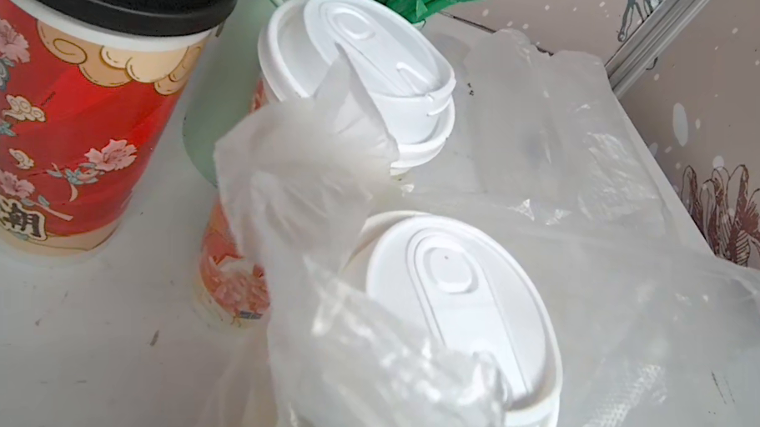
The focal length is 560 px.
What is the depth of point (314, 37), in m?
0.218
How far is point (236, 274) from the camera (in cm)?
28.3
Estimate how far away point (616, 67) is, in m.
0.972
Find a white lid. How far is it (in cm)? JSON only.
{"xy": [324, 24], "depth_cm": 22.7}
